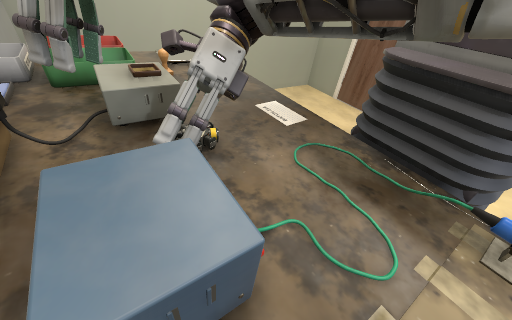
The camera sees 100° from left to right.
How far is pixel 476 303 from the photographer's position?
244mm

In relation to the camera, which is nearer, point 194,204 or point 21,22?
point 194,204

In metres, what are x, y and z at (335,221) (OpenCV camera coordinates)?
(0.115, 0.089, 0.315)

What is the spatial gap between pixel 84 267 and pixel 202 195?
8.4cm

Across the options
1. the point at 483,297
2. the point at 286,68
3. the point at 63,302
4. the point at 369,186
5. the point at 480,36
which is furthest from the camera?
the point at 286,68

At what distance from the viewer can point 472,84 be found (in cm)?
33.8

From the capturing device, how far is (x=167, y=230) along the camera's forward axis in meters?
0.152

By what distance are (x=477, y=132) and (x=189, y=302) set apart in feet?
1.555

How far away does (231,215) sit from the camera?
168 mm

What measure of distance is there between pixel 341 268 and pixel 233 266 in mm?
171

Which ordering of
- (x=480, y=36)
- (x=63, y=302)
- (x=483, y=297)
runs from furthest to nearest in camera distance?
(x=483, y=297) → (x=480, y=36) → (x=63, y=302)

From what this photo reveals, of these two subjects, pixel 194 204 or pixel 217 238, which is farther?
pixel 194 204

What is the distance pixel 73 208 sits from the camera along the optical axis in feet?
0.515

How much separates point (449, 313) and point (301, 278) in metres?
0.159

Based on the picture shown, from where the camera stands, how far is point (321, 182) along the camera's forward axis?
0.379 meters

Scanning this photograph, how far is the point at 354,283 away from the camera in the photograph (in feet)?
0.813

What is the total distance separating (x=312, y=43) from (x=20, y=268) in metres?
3.268

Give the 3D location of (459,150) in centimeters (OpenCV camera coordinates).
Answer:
(35.2, -1.6, 37.7)

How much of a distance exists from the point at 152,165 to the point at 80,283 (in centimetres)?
10.3

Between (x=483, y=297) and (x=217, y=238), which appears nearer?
(x=217, y=238)

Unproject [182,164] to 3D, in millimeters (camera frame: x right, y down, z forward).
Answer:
(-70, 4, 208)

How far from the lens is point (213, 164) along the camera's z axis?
15.11 inches

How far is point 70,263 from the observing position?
5.04 inches
